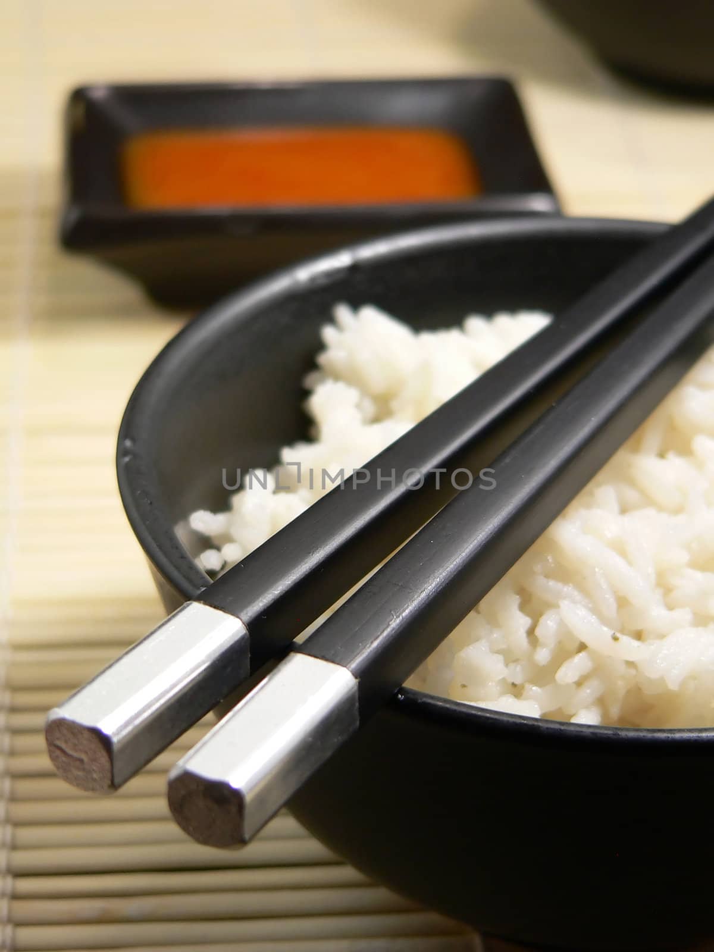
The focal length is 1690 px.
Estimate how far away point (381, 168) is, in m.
0.31
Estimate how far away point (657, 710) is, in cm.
19.1
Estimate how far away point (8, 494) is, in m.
0.26
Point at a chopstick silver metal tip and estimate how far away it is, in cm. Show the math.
Pixel: (147, 697)
Opposite edges: (58, 773), (239, 621)
Size in pixels = √((239 − 58)² + (773 − 621)²) = 236 px
Real size ≈ 2.3 cm
Depth = focal length × real size / size in pixels = 1690 × 2.3 / 236 = 16.5 cm
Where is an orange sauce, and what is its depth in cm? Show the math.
Pixel: (296, 166)
Opposite edges: (122, 169), (473, 164)
Size in pixels = √((473 − 122)² + (169 − 164)²) = 351 px
Real size ≈ 6.4 cm
Depth = focal length × real size / size in pixels = 1690 × 6.4 / 351 = 30.8 cm
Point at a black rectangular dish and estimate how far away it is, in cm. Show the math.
Pixel: (293, 229)
Opposite edges: (65, 203), (529, 142)
Size in pixels = √((529 − 65)² + (203 − 142)²) = 468 px
Real size ≈ 8.2 cm
Depth = focal length × real size / size in pixels = 1690 × 8.2 / 468 = 29.6 cm
